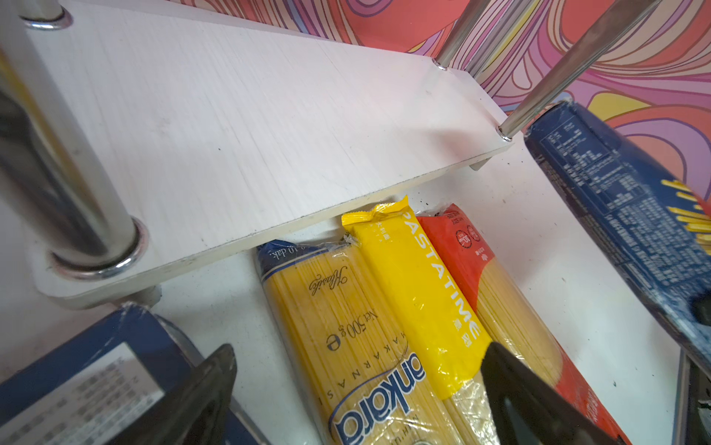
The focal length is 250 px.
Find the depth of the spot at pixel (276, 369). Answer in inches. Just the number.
7
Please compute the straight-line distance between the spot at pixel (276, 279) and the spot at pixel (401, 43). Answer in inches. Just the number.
24
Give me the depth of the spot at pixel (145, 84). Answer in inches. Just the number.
6
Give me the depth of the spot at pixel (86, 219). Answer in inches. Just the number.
3
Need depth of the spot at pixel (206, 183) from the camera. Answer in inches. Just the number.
6
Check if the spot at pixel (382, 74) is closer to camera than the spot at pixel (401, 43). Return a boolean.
True
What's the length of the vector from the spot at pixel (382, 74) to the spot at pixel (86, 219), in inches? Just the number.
13
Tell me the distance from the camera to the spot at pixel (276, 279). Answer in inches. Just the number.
7
